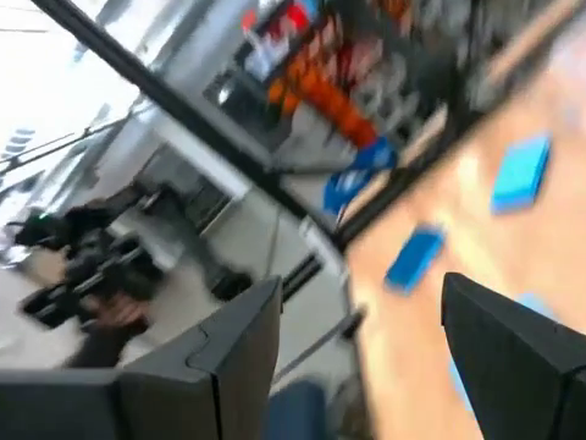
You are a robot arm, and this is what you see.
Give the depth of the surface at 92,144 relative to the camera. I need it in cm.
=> The camera is 489.8 centimeters from the surface at 92,144.
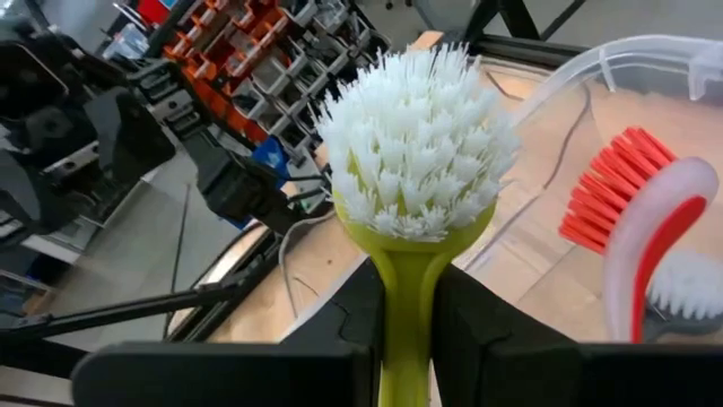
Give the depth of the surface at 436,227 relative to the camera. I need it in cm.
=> The camera is 8.3 centimeters from the surface at 436,227.
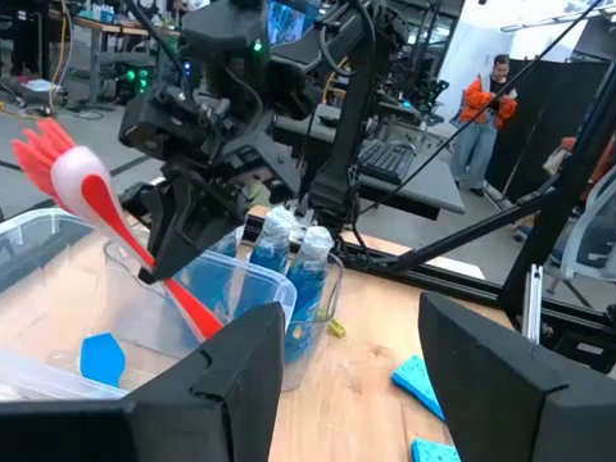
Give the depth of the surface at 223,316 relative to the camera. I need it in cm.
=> The camera is 42.3 centimeters from the surface at 223,316.
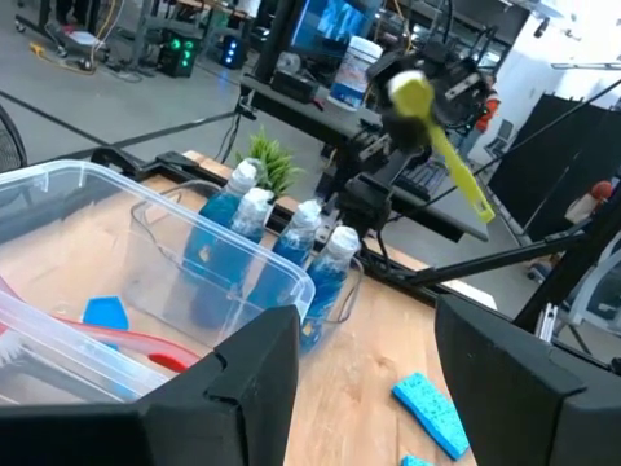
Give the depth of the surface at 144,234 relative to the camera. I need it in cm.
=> The camera is 42.3 centimeters from the surface at 144,234.
